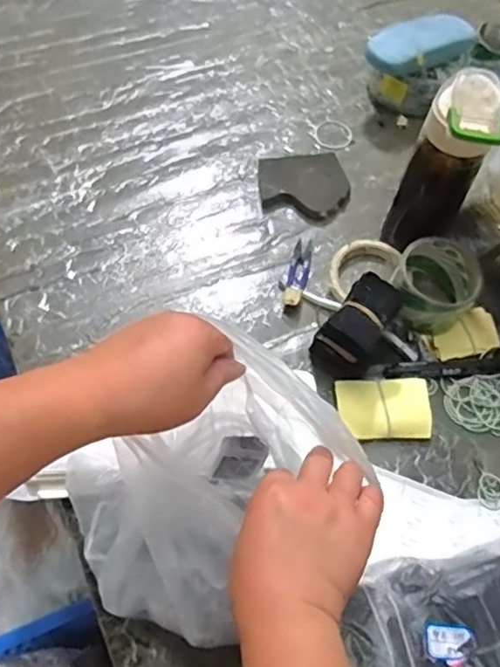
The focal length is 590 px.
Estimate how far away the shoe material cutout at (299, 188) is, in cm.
71.2
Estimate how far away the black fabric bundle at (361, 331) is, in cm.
58.7
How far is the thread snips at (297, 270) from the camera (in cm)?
66.0
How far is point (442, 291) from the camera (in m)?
0.585
